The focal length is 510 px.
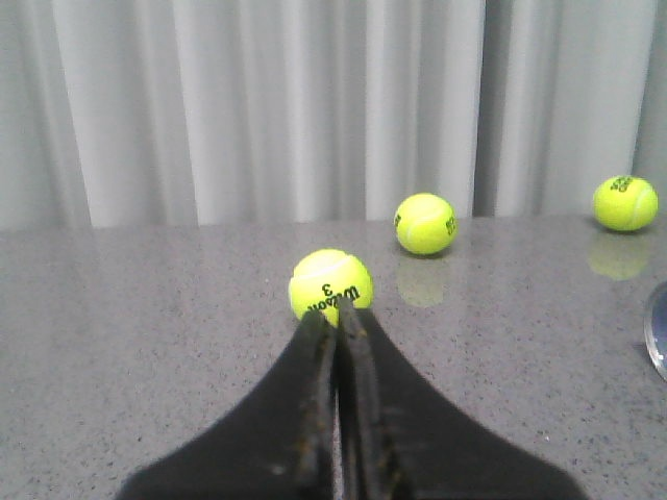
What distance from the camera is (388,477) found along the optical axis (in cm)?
6.3

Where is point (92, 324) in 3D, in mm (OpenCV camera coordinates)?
(-222, 89, 472)

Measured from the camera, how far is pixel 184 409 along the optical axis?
0.352 m

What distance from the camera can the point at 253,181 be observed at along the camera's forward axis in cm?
70.0

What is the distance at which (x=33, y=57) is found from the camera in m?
0.645

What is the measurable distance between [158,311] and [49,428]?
0.156m

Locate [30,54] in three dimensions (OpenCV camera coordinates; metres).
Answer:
(-0.380, -0.216, 0.644)

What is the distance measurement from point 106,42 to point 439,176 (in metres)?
0.452

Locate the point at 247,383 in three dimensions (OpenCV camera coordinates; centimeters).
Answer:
(-6.3, 11.4, 37.3)

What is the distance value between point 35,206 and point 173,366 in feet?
1.466

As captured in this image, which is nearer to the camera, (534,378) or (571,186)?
(534,378)

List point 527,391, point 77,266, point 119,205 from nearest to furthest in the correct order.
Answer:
point 527,391, point 77,266, point 119,205

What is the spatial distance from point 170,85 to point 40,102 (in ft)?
0.569

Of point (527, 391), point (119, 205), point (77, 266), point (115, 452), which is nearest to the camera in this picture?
point (115, 452)

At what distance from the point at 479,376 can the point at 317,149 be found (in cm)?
38.8

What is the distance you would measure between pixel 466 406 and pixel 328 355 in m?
0.270

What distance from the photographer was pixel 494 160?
686mm

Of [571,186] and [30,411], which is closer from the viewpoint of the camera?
[30,411]

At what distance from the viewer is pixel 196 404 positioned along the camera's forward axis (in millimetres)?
356

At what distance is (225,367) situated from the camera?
395mm

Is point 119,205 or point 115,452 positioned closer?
point 115,452

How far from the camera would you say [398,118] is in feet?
2.152

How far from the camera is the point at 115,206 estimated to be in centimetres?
69.7
